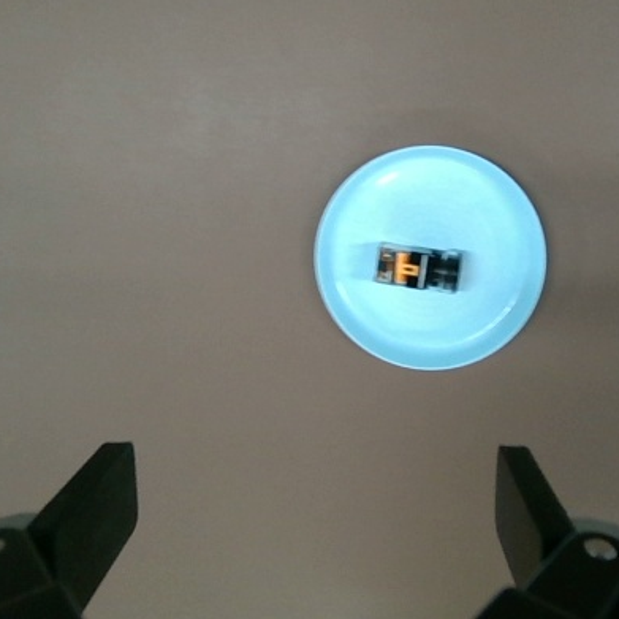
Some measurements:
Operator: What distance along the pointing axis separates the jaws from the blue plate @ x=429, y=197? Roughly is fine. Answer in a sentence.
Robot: To be level with the blue plate, the gripper must still advance 349mm.
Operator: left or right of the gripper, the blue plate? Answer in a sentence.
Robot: To center on the blue plate, the arm must translate right.
